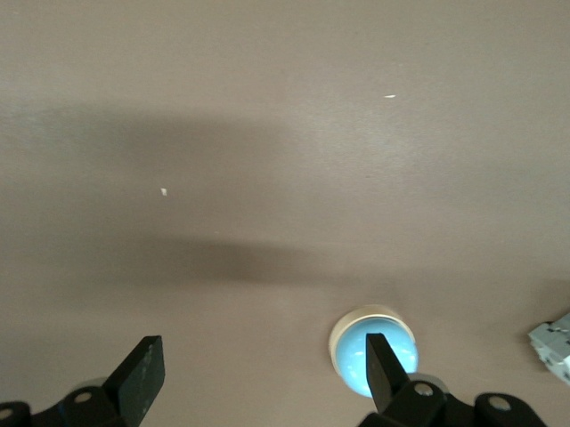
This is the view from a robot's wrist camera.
How far does the TCP still need to travel forward to reach the level of the grey-white breaker block?
[A] 3 inches
[B] 7 inches
A
How far left/right must the TCP travel to sit in line with the grey-white breaker block?
[A] right 8 inches
[B] left 8 inches
A
